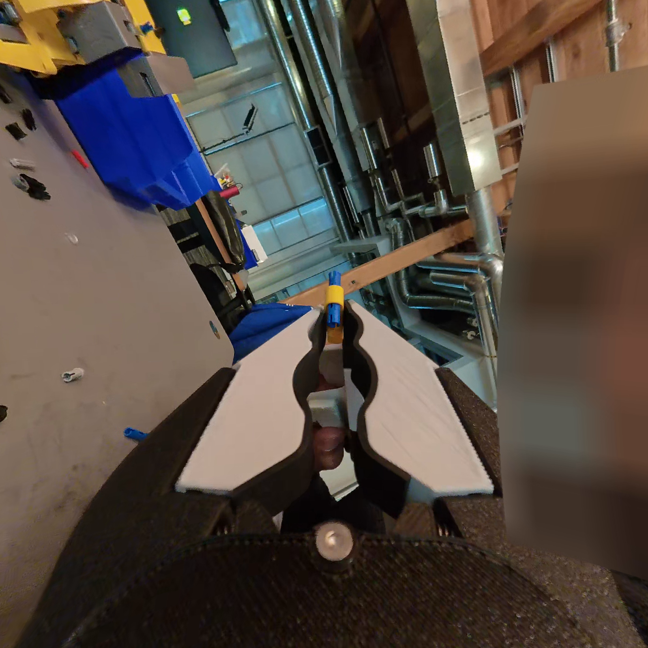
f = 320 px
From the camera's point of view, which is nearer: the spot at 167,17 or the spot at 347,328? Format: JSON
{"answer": "spot at 347,328"}
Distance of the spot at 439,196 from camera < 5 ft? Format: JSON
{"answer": false}
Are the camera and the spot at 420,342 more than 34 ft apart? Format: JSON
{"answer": false}
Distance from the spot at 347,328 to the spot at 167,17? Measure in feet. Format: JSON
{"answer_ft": 20.4}
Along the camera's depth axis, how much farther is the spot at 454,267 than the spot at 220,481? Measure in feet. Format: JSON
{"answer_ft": 9.3}
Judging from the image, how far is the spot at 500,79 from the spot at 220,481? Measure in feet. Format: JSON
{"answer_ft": 12.4}
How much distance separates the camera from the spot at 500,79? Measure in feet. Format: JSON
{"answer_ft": 9.1}
